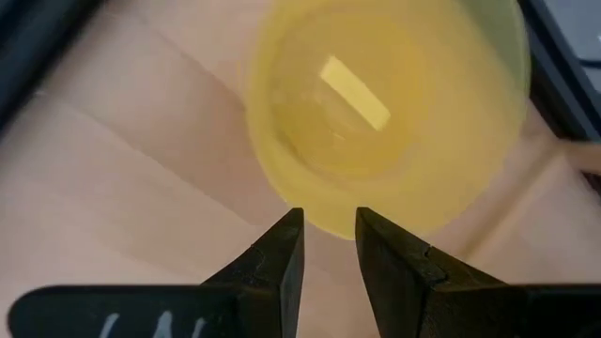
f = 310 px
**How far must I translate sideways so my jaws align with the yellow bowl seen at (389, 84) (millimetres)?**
35mm right

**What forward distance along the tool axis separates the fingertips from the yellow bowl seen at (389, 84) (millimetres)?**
68mm

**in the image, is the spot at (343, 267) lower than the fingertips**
yes

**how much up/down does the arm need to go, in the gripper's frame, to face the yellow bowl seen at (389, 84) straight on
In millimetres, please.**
44mm up

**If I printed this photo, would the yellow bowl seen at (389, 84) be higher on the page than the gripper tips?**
yes

